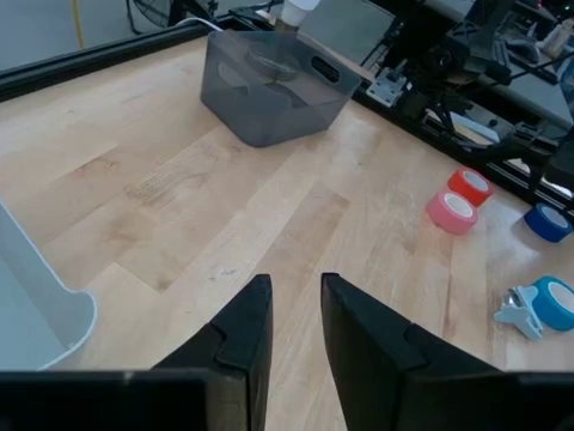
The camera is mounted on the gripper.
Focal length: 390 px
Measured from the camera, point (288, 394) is 27.9 cm away.
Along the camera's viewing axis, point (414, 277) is 42.8 cm out.
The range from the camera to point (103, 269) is 28.6 cm.
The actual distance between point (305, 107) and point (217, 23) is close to 30.0 cm.
